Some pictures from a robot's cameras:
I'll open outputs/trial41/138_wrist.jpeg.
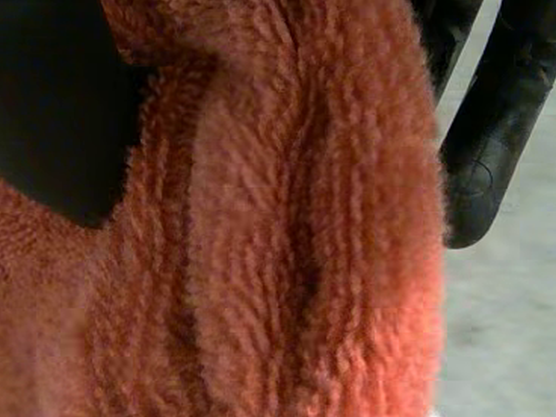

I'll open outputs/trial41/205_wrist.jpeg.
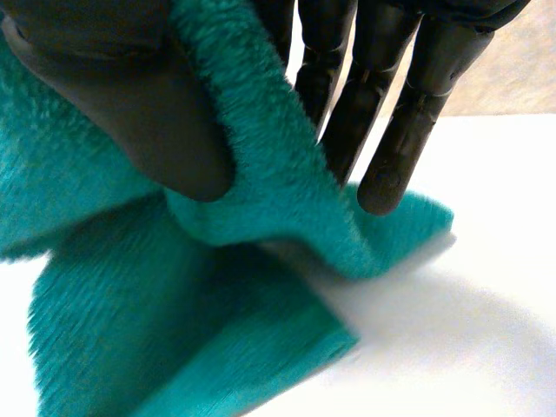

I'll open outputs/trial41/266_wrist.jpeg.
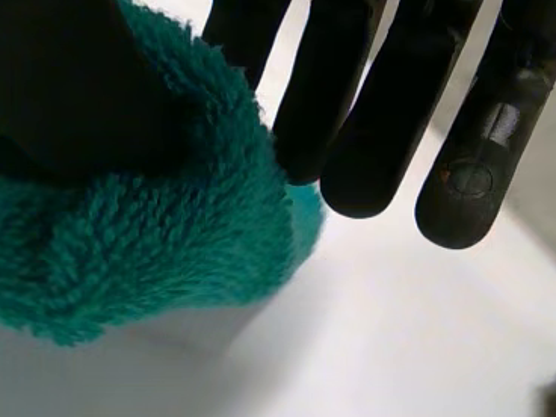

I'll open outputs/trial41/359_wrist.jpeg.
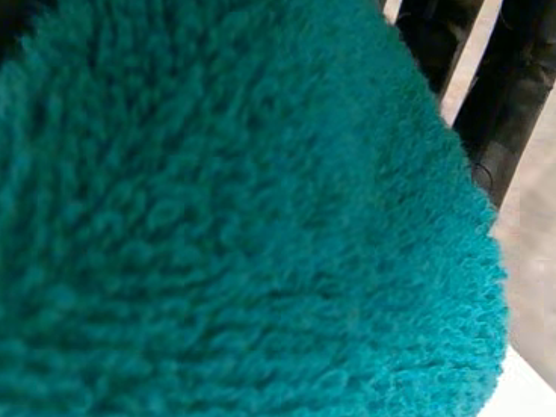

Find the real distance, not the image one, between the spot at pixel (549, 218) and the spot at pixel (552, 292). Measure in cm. 7.0 cm
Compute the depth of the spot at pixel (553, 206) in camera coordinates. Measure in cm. 56.4 cm
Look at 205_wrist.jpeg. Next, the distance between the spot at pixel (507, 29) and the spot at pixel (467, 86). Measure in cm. 9.7 cm
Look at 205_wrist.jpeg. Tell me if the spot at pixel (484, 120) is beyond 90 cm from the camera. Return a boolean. false
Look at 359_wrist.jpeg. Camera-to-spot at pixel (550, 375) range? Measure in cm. 54.8 cm
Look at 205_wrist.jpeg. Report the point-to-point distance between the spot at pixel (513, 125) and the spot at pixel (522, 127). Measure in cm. 2.1 cm
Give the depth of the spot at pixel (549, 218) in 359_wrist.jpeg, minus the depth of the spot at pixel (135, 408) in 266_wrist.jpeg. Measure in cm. 38.6 cm
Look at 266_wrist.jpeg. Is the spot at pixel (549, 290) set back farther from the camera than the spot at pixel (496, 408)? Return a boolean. true
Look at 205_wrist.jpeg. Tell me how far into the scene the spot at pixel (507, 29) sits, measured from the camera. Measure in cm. 51.3 cm
